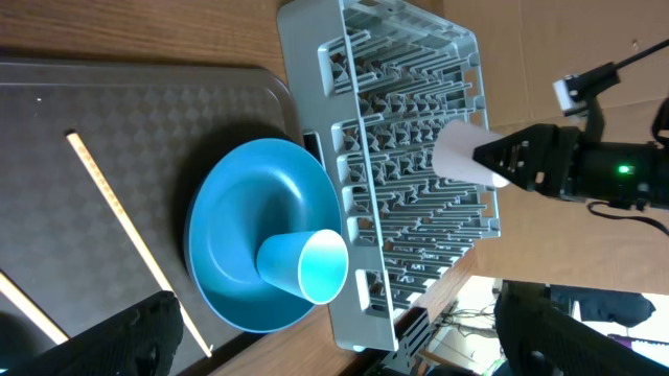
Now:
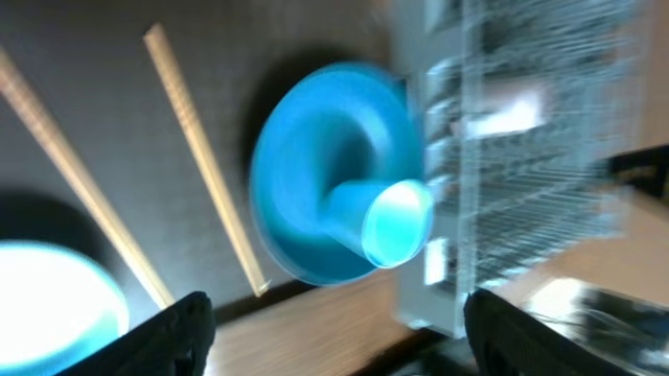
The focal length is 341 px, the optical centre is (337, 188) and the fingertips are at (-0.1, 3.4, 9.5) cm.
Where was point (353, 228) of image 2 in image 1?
[289, 273]
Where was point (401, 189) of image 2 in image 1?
[327, 231]
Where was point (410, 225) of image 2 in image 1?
[338, 261]
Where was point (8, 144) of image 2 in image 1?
out of view
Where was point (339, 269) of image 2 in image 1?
[282, 315]
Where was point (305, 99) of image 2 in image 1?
[230, 171]
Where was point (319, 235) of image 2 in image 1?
[260, 286]
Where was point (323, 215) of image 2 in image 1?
[259, 268]
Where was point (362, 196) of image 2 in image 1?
[292, 244]
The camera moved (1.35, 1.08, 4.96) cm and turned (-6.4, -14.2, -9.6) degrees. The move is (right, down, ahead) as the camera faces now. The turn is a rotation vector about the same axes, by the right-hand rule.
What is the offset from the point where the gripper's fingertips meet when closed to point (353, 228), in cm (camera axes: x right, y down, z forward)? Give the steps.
Same point in image 1: (289, 273)
Lens distortion: small
Corrected for the turn = (289, 273) rotated by (6.4, 14.2, 9.6) degrees = (364, 231)
Shift in x = 364 - 353 = 11 px
Pixels from centre = 364 - 337 = 27 px
Depth = (focal length × move right - pixels from centre × move ahead) / shift = (341 × 1.35 - 27 × 4.96) / 11 = (460.35 - 133.92) / 11 = 326.43 / 11 = 29.7 cm
Right of the camera = (x - centre x) × depth / focal length = (353 - 337) × 29.7 / 341 = 1.4 cm
Down from the camera = (y - centre y) × depth / focal length = (228 - 188) × 29.7 / 341 = 3.5 cm
From the fingertips = (right, down, depth) - fingertips = (1.4, 3.5, 29.7) - (-0.1, 3.4, 9.5) = (1.5, 0.1, 20.2) cm
Would closing now pinch that exact spot? no
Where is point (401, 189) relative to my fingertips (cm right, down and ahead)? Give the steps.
Same point in image 1: (327, 231)
Lens distortion: small
Corrected for the turn = (327, 231) rotated by (6.4, 14.2, 9.6) degrees = (408, 198)
Shift in y = 198 - 189 = 9 px, too small to triangulate
Depth ≈ 30.6 cm
Right of the camera = (x - centre x) × depth / focal length = (401 - 337) × 30.6 / 341 = 5.7 cm
Down from the camera = (y - centre y) × depth / focal length = (189 - 188) × 30.6 / 341 = 0.1 cm
From the fingertips = (right, down, depth) - fingertips = (5.7, 0.1, 30.6) - (-0.1, 3.4, 9.5) = (5.8, -3.3, 21.1) cm
Would closing now pinch that exact spot? no
